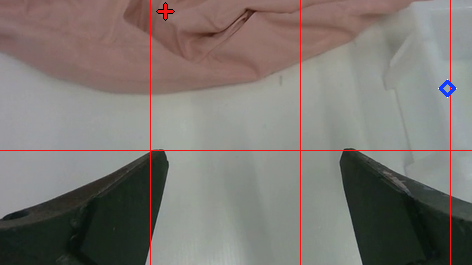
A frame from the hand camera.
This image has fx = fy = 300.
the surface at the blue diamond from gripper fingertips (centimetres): 15.3
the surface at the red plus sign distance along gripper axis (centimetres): 18.4
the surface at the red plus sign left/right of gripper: left
